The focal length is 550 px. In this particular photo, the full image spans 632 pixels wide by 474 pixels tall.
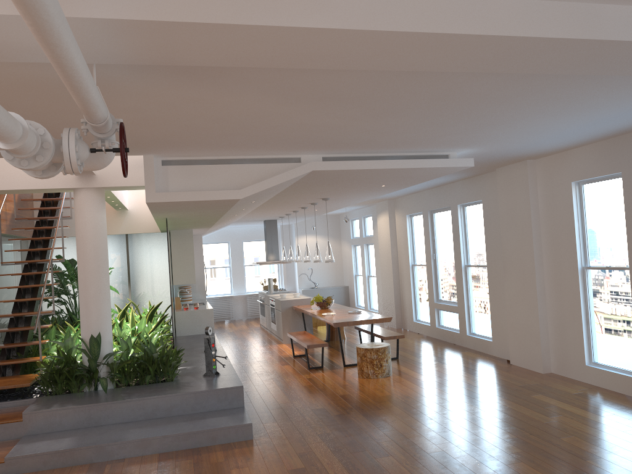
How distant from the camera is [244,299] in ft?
49.6

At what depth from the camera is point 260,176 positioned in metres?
5.47

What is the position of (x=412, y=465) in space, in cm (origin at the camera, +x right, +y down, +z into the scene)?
(75, 178, 428)

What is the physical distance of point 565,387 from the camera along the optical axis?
620cm

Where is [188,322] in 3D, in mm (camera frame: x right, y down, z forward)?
(-2281, 1530, 9794)

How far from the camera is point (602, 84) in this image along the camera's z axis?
3.66m

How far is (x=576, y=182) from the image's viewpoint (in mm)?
6374

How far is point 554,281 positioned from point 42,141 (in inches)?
240

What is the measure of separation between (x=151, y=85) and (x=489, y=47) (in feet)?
5.96

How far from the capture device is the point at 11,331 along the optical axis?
659 cm

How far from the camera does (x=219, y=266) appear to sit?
596 inches

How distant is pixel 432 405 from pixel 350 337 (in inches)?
195

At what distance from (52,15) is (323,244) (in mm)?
13774

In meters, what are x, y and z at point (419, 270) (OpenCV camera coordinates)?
(2.02, 0.64, 10.68)

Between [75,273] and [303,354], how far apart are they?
4.01 metres

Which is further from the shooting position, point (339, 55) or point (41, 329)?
point (41, 329)

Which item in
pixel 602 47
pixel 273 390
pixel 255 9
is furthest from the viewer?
pixel 273 390

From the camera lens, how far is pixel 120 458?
483cm

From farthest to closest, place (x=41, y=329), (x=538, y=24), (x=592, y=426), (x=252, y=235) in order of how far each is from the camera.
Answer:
(x=252, y=235), (x=41, y=329), (x=592, y=426), (x=538, y=24)

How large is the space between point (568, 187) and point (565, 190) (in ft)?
0.20

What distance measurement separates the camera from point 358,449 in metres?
4.68

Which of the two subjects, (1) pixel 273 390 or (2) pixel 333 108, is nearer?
(2) pixel 333 108

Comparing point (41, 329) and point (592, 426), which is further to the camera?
point (41, 329)
